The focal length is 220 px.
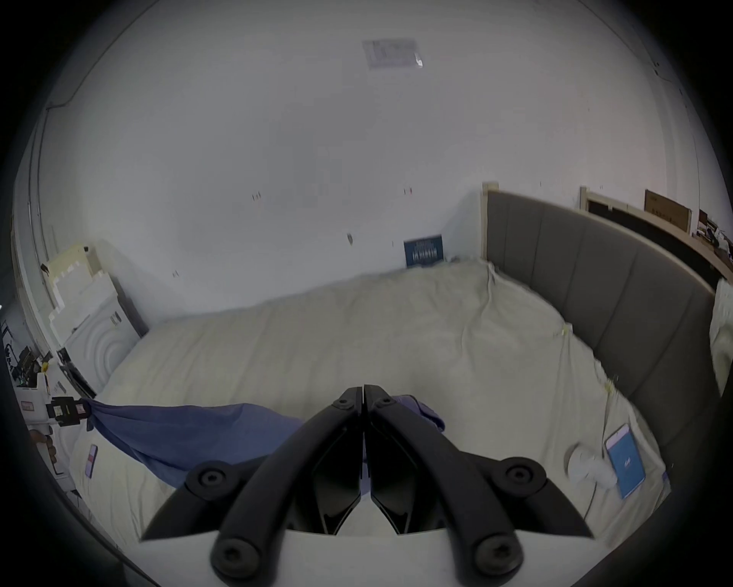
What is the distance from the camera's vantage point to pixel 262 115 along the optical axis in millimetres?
592

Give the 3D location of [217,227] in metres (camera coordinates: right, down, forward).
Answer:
(-0.662, -0.293, 0.781)

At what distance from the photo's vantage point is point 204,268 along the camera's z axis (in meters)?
0.859

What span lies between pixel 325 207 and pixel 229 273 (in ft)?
1.797

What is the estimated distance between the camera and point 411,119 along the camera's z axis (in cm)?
66.9

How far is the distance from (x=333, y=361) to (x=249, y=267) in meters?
0.648

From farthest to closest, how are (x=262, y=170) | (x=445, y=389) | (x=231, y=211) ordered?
(x=231, y=211) → (x=262, y=170) → (x=445, y=389)

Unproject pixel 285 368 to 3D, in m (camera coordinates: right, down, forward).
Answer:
(-0.214, 0.196, 0.522)

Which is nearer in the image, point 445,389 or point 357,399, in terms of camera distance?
point 357,399

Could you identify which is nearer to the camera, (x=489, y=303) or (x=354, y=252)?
(x=489, y=303)

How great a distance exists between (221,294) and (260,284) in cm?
23.8

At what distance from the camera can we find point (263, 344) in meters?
0.630

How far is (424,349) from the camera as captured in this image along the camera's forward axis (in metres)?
0.489

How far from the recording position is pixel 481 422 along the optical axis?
308mm

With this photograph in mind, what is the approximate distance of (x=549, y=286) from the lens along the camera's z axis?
44.6 cm

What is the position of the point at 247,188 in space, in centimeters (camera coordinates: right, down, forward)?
(-48.4, -42.7, 73.0)

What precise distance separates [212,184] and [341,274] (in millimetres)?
711

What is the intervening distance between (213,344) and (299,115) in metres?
0.934

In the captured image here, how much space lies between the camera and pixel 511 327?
0.462 m

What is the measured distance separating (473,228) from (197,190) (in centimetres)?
126.3

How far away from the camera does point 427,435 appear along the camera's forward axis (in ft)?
0.204

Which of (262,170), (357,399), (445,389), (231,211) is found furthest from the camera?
(231,211)

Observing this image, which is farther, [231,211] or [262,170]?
[231,211]
